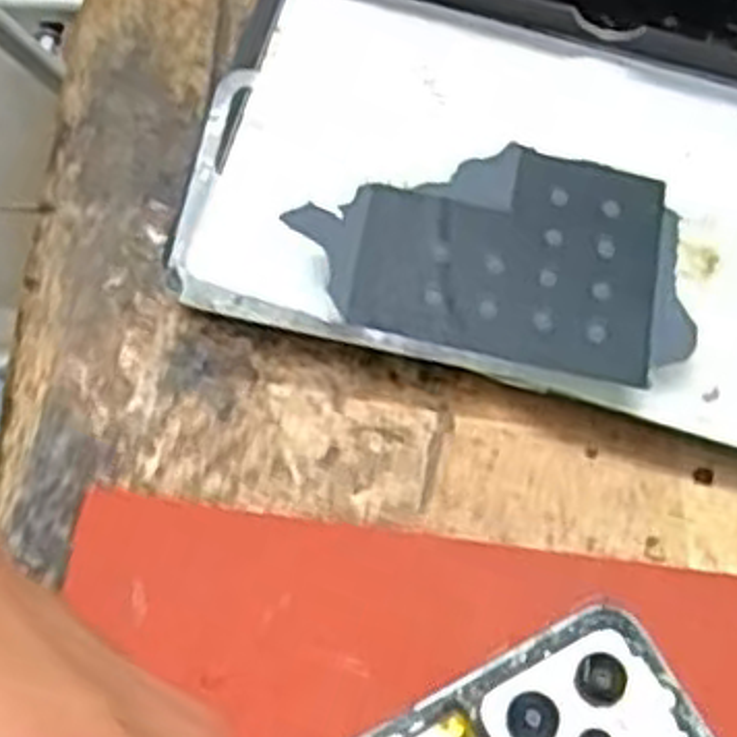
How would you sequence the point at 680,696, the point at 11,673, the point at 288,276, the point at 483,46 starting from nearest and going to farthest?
1. the point at 11,673
2. the point at 680,696
3. the point at 288,276
4. the point at 483,46

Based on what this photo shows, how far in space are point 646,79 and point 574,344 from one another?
8.6 centimetres

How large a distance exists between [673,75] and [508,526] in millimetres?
140

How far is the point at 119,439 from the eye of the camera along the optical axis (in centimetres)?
33.4

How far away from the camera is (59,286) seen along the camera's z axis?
35.3cm

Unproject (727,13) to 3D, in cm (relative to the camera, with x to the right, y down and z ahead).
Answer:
(10.9, -10.8, 37.4)

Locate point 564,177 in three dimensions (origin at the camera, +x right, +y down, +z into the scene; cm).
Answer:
(5.6, -5.5, 35.3)

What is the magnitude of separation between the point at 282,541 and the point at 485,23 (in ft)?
0.54

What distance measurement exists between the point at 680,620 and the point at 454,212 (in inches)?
4.78

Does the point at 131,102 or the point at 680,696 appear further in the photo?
the point at 131,102

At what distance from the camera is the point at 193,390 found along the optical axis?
1.126 feet

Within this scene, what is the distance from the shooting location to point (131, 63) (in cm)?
38.7

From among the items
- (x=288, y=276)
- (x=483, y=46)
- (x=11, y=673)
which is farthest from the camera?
(x=483, y=46)

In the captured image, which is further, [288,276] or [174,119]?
[174,119]

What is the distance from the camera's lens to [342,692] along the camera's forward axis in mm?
308

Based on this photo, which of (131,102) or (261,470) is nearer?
(261,470)

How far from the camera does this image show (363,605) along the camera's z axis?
0.31 metres

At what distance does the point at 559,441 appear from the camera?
342 millimetres

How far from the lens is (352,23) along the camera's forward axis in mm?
366

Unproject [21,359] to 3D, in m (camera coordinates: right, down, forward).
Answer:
(-0.097, -0.003, 0.344)

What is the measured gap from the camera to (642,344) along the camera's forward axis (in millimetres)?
336

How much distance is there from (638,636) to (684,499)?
0.05m
